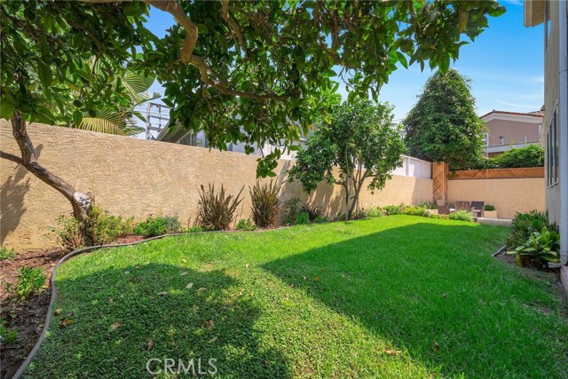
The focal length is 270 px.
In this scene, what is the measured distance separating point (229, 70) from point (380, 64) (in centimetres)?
179

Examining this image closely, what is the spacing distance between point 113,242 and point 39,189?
4.52ft

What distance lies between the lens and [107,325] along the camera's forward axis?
7.52 ft

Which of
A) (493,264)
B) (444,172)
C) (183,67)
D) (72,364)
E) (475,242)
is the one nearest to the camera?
(72,364)

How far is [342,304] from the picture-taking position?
285 cm

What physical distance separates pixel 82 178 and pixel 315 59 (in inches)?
180

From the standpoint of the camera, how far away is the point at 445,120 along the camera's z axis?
16.5 meters

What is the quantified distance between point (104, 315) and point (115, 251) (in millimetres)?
1988

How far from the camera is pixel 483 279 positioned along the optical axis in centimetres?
367

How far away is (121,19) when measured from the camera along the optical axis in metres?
2.03

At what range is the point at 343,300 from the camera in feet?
9.67

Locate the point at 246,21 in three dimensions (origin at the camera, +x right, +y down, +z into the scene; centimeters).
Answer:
(-36, -161, 257)

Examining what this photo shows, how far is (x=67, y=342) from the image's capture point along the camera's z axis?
2.10 metres

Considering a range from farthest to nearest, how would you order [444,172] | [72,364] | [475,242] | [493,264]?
[444,172], [475,242], [493,264], [72,364]

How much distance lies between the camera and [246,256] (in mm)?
4297

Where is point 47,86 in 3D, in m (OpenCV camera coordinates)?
(-1.45, -0.63, 1.64)

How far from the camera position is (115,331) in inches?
87.7

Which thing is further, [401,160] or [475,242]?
[401,160]

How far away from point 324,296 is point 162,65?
2795mm

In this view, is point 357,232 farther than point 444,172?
No

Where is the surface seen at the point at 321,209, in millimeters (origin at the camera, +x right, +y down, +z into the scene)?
(1366, 707, 9711)

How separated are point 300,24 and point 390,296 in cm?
298

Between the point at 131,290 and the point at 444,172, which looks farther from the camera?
the point at 444,172
